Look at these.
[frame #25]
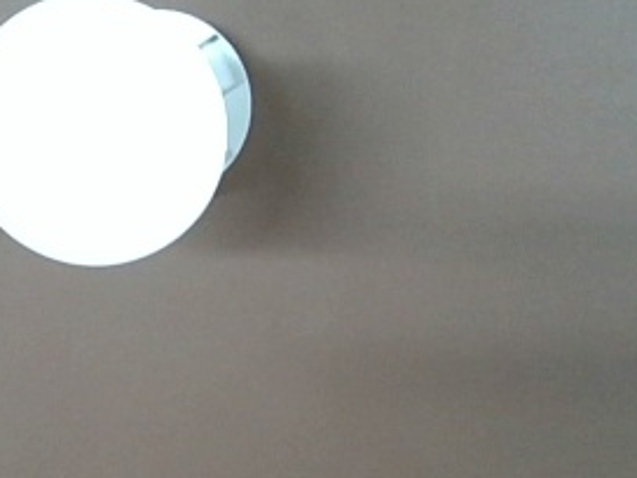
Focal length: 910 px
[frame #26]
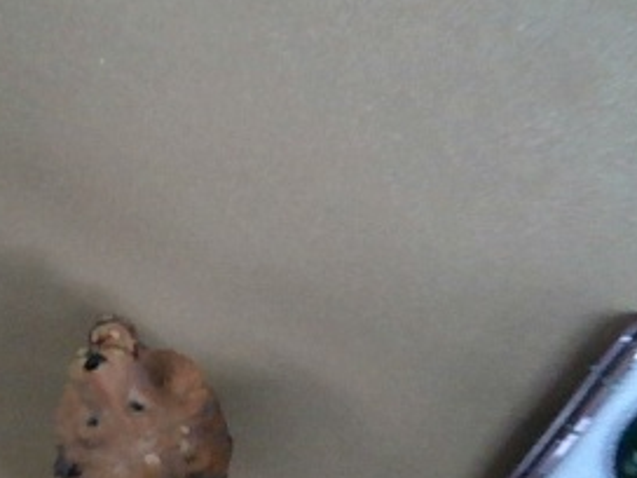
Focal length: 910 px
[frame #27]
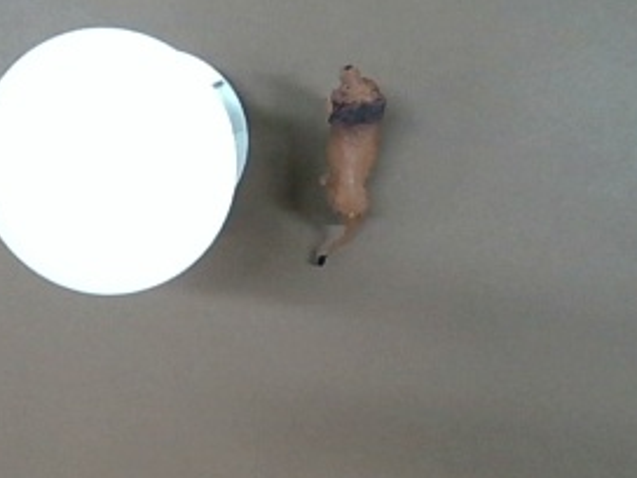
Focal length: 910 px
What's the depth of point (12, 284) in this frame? 61.5 cm
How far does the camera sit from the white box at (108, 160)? 39.1 cm
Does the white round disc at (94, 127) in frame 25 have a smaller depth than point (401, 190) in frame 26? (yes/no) no
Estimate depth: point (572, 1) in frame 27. 63.7 cm
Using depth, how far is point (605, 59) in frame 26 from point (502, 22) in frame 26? 2.4 cm
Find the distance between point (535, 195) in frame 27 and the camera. 65.0 cm
